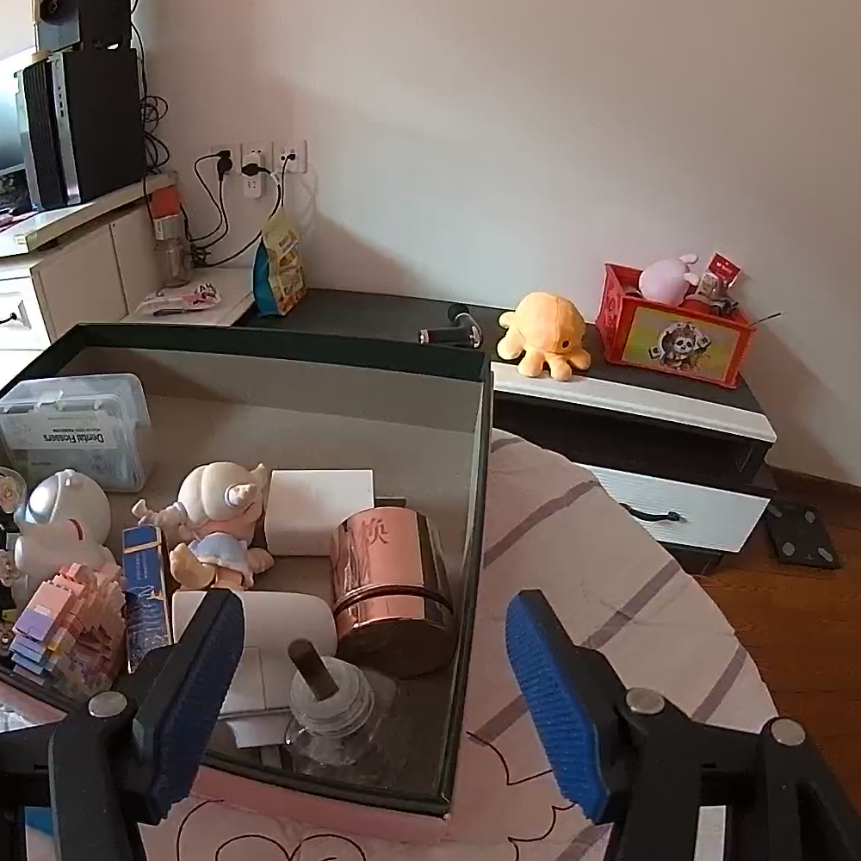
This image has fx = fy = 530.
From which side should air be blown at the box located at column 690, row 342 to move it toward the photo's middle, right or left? Right.
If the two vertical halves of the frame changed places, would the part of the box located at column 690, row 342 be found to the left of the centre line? Yes.
